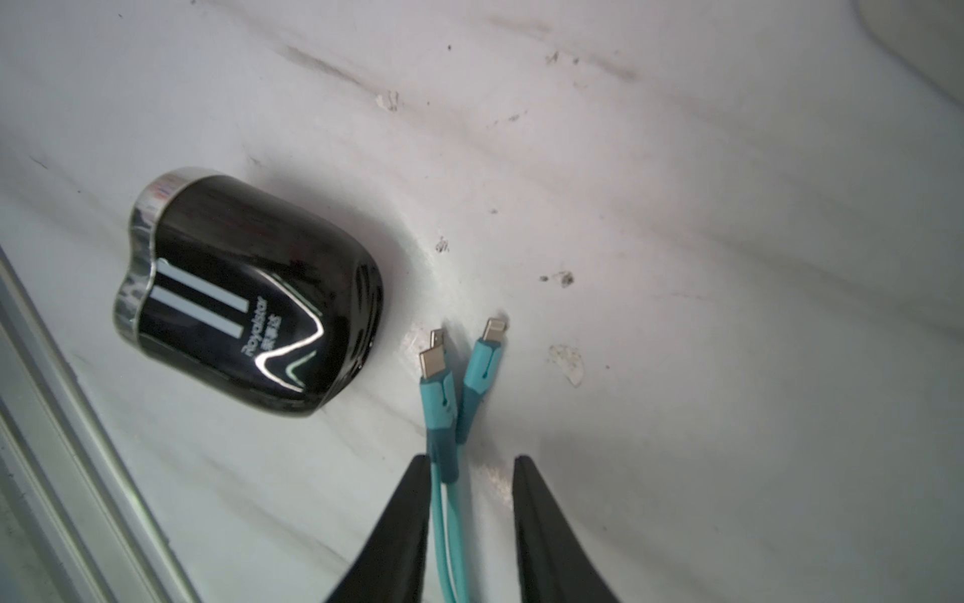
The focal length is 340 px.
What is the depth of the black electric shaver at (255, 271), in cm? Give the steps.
Real span ~ 5.0 cm
Edge pixels: (204, 380), (287, 203)
Span in the image = sqrt((287 - 204)**2 + (380 - 203)**2) = 195 px
Distance from the camera = focal length * real span / span in the image = 340 * 5.0 / 195 = 8.7 cm
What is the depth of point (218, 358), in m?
0.089
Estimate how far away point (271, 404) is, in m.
0.093
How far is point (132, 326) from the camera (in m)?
0.090
